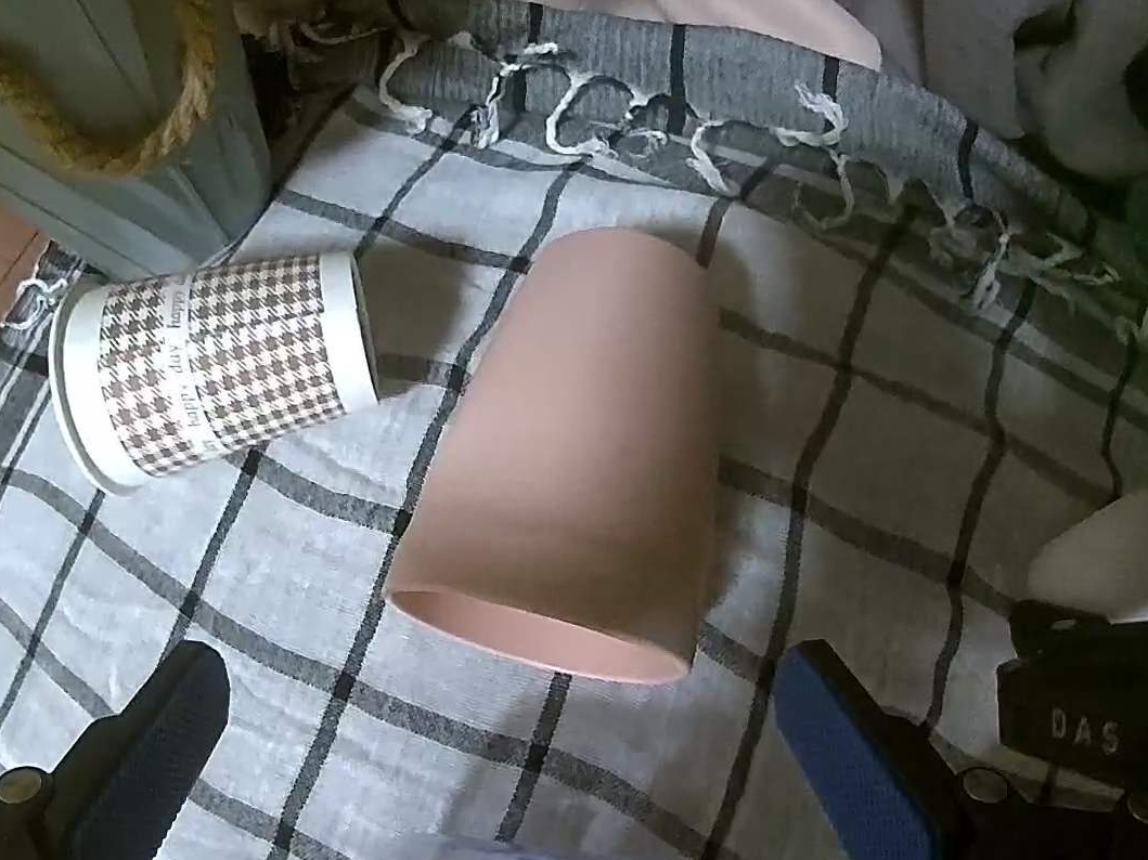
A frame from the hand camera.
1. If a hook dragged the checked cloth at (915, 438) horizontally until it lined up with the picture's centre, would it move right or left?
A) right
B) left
B)
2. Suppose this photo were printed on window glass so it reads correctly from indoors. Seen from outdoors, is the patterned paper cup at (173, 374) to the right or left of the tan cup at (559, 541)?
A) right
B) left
A)
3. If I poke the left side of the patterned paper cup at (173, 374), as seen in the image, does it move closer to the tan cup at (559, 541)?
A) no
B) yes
B)
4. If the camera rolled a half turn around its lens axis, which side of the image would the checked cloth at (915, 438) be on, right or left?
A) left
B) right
A)
